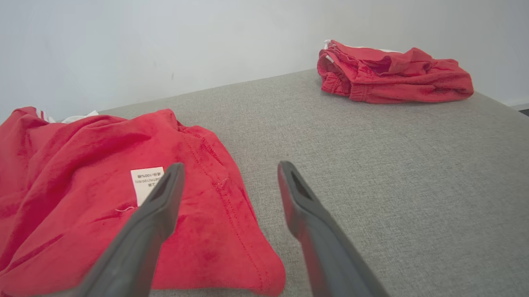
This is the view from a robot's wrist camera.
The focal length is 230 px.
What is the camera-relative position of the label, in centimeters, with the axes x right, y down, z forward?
(-7.7, 1.0, 19.1)

